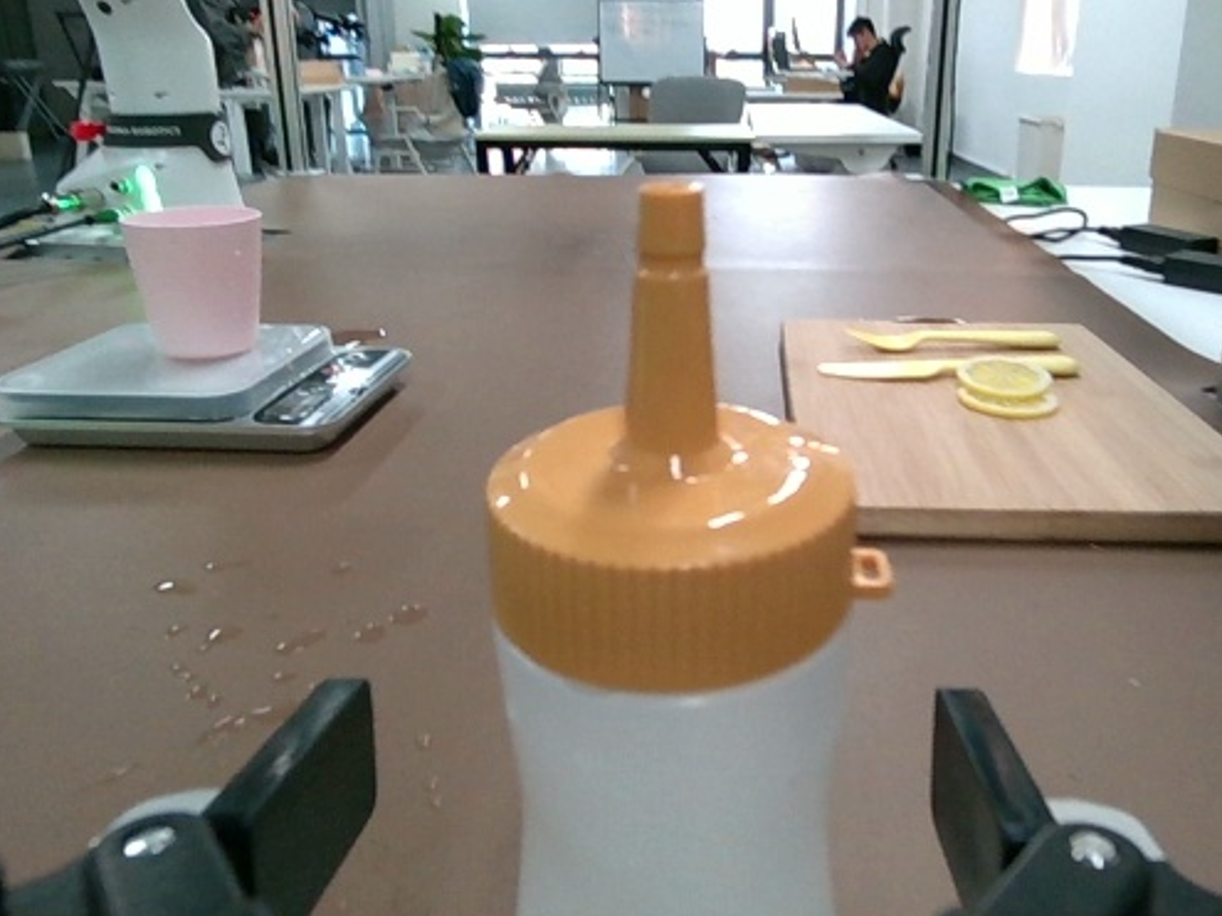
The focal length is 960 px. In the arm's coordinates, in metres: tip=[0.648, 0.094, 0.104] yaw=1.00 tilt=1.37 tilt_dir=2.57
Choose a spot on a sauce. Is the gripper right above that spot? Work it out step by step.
Sauce: at (665, 677)
Going straight down, the gripper lands: below the image
Offset right in the image ≈ 0.003 m
Offset up in the image ≈ -0.036 m (measured in the arm's xy plane; from this camera angle, the point appears above the landing spot)
Image right, in the arm's axes = (cos(yaw), sin(yaw)) = (cos(1.00), sin(1.00)) = (0.540, 0.841)
Image up, in the arm's axes = (-sin(yaw), cos(yaw)) = (-0.841, 0.540)
Move = offset right · image right + offset up · image up = 0.003 · (0.540, 0.841) + (-0.036) · (-0.841, 0.540) = (0.032, -0.017) m
New position = tip + move = (0.648, 0.094) + (0.032, -0.017) = (0.680, 0.077) m
Length of the move = √(0.032² + (-0.017)²) = 0.036 m
Lined up (within 0.02 m)? 0.036 ≥ 0.02, so no
